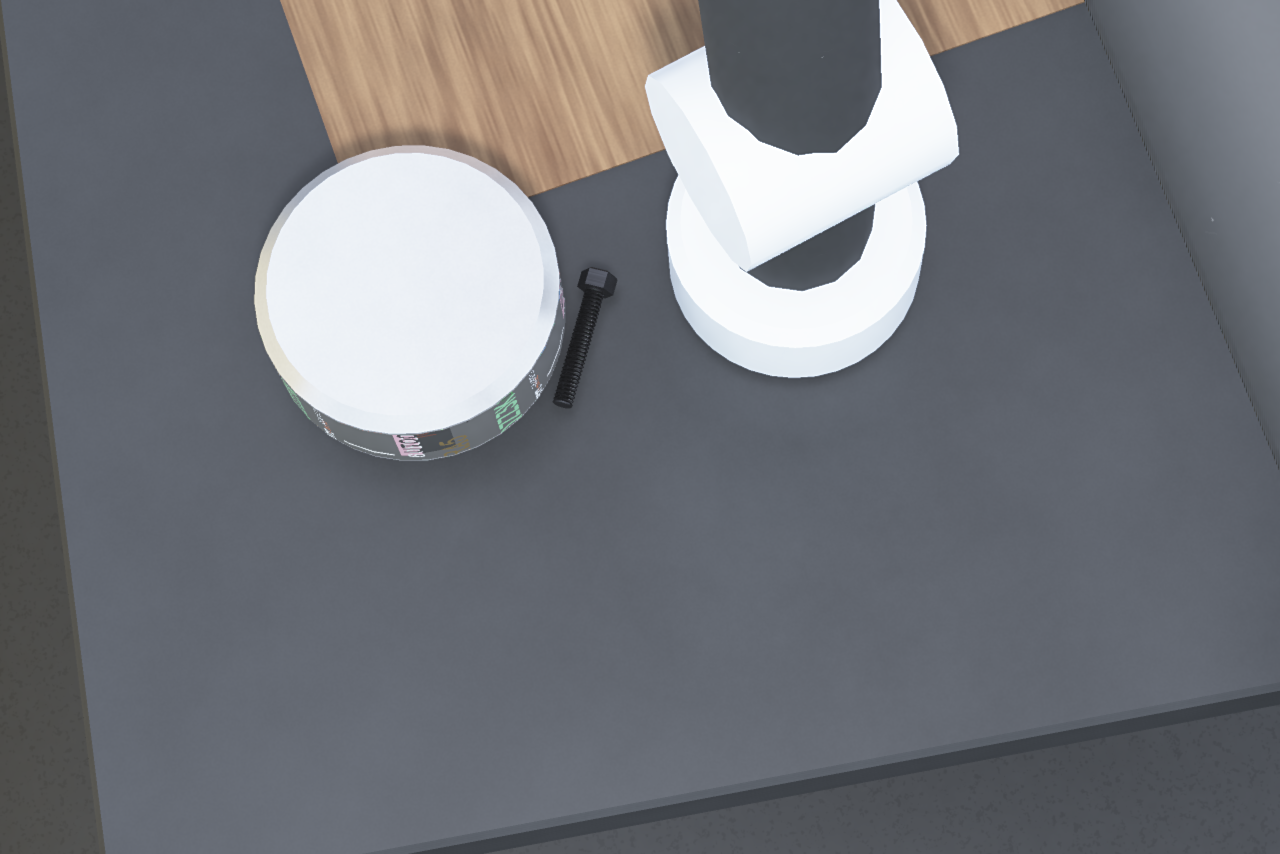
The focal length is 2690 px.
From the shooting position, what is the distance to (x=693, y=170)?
2.226 feet

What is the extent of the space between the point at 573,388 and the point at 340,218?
0.266 feet

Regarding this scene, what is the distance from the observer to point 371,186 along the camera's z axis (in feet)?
2.467

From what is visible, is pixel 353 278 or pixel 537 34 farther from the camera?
pixel 537 34

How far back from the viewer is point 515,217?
748mm

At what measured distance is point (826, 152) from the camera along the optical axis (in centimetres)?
65.4

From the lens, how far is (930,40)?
0.796 metres

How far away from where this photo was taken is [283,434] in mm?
770

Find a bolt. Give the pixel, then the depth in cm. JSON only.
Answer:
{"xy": [583, 331], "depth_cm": 76.8}

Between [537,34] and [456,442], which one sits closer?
[456,442]

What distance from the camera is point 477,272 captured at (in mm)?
743

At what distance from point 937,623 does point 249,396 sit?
0.206 metres

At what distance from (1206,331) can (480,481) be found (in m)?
0.211

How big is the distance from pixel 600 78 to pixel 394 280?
10.0cm

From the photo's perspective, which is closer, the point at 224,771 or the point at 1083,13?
the point at 224,771

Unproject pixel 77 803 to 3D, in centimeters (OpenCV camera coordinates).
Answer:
(-29.9, 20.0, 142.9)

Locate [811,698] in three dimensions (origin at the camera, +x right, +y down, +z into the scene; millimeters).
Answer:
(47, 75, 742)

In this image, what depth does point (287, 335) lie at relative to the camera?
74.0cm
